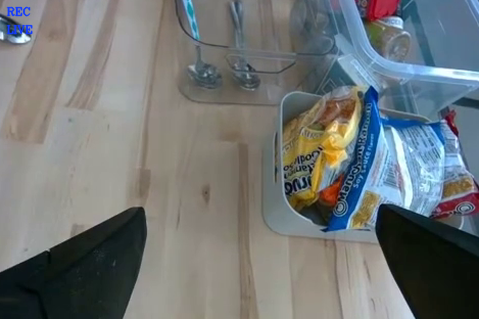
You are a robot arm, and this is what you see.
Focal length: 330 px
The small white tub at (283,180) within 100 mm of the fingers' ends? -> No.
